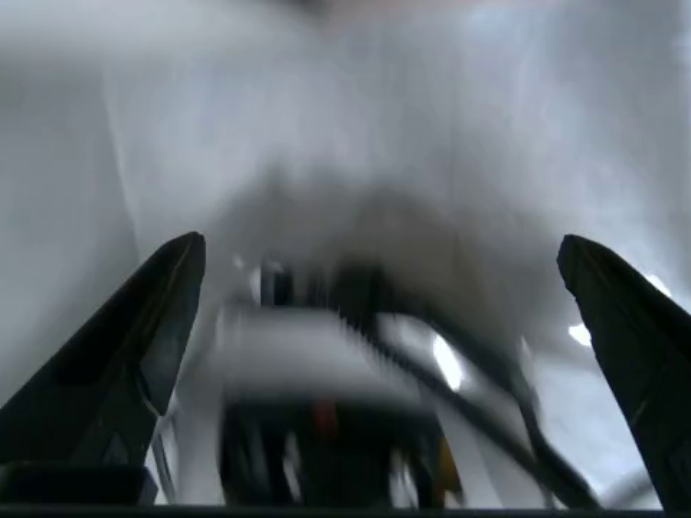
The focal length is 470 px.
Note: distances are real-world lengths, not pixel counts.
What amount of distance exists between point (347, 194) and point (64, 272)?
0.452m

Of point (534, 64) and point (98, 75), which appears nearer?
point (534, 64)

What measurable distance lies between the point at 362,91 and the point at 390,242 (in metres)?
0.221

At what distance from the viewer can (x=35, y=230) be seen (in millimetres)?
675

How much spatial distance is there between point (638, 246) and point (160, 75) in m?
0.729

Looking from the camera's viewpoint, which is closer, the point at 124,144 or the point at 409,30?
the point at 409,30

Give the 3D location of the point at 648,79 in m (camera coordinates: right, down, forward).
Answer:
(0.357, -0.212, 0.549)

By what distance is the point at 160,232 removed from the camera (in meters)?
0.832

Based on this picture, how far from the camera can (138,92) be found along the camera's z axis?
29.66 inches

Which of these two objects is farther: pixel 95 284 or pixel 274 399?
pixel 95 284

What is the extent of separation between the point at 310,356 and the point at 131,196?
0.486 m

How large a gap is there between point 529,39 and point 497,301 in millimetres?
351

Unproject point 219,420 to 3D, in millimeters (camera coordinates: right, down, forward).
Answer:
(-169, 217, 632)

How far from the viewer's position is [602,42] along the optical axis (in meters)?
0.553

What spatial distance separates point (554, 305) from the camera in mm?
662

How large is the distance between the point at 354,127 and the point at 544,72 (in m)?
0.255

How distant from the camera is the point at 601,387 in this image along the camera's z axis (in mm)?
681

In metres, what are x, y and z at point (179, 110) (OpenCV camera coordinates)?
(-0.261, -0.235, 0.742)

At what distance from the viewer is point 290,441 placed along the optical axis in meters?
0.608

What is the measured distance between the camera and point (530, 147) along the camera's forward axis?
0.611m

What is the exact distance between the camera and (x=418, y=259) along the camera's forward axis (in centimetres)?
70.6
